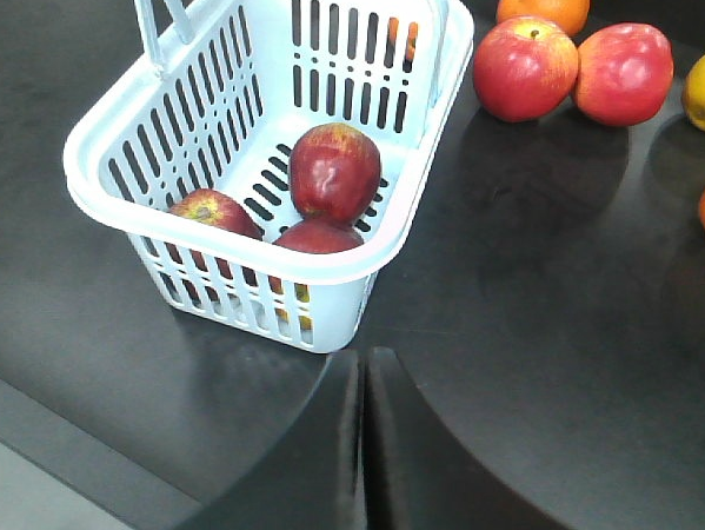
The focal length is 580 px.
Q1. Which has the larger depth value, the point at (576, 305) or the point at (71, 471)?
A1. point at (576, 305)

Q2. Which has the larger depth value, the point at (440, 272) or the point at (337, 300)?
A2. point at (440, 272)

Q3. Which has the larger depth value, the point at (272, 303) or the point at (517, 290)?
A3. point at (517, 290)

